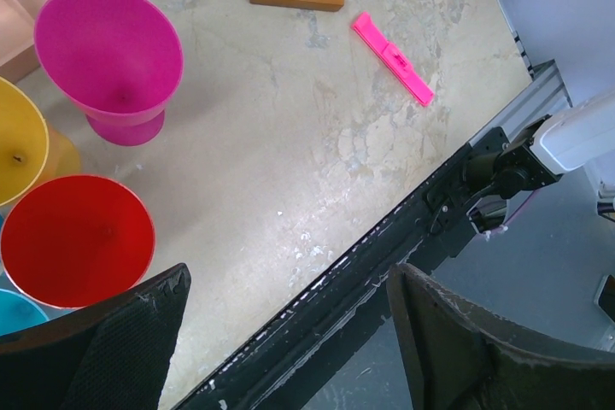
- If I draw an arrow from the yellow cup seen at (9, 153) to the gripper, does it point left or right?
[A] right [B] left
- A
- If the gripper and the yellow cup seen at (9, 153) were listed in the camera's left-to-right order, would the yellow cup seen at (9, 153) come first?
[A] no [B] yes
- B
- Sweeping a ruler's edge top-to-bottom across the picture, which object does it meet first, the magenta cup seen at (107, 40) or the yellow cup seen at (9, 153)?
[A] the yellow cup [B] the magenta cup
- B
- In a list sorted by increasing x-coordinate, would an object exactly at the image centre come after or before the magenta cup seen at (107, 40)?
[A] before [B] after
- B
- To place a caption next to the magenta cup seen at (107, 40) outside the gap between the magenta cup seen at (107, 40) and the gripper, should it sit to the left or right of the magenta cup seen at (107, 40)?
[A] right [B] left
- B
